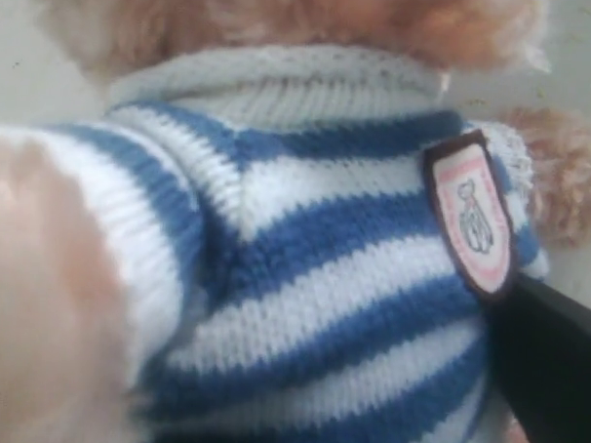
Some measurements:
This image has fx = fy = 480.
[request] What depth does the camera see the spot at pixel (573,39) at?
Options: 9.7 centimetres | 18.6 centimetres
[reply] 18.6 centimetres
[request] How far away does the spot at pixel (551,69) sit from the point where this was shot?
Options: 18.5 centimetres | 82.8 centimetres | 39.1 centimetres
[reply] 18.5 centimetres
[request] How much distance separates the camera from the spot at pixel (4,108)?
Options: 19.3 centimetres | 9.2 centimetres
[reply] 19.3 centimetres
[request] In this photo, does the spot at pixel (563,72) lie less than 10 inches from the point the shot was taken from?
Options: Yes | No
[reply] Yes
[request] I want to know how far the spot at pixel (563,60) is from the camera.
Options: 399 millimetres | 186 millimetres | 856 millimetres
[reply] 186 millimetres
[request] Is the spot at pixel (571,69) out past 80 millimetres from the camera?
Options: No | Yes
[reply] Yes
